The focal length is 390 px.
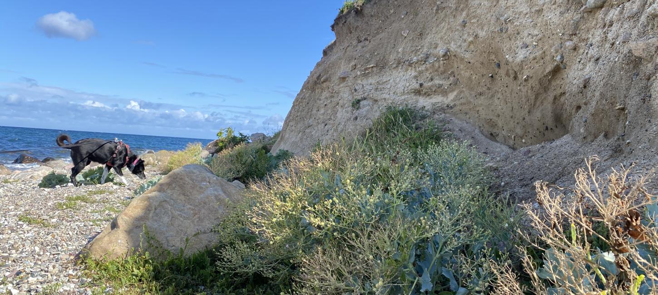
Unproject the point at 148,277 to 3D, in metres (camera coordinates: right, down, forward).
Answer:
(-1.93, 1.39, 4.15)

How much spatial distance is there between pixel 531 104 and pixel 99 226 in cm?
760

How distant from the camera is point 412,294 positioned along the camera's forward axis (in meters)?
2.74

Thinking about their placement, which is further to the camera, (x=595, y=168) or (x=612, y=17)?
(x=612, y=17)

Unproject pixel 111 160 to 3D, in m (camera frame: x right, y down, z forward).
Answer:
(-5.59, 0.33, 10.03)

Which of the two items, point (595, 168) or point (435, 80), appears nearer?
point (595, 168)

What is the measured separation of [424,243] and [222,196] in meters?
3.43

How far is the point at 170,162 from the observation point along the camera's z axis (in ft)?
51.0

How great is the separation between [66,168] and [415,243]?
65.8 feet

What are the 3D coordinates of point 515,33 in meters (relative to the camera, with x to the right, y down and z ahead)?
(3.51, -2.15, 7.32)

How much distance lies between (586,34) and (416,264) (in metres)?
5.37

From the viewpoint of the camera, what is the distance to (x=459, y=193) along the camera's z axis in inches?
128

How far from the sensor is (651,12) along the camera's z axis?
5.04 metres

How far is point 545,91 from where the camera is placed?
6.76m

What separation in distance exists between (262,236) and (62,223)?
168 inches

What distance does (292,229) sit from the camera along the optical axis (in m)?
3.25

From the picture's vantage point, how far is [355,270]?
2758 millimetres

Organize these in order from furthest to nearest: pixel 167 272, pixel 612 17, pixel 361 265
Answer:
pixel 612 17, pixel 167 272, pixel 361 265

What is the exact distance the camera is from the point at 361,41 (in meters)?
11.9

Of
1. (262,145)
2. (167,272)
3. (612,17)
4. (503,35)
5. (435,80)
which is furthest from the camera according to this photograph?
(262,145)

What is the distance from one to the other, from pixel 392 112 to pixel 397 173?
16.9 ft

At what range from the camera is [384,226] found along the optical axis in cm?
300

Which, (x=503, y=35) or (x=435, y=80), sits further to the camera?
(x=435, y=80)
